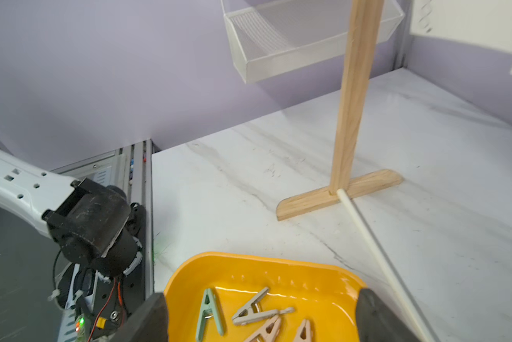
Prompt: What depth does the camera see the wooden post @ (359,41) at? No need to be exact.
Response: Approximately 10 inches.

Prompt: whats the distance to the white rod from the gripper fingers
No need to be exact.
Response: Around 12 inches to the white rod.

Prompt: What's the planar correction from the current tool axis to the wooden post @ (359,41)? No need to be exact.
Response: You'd move 4 inches right and 3 inches up.

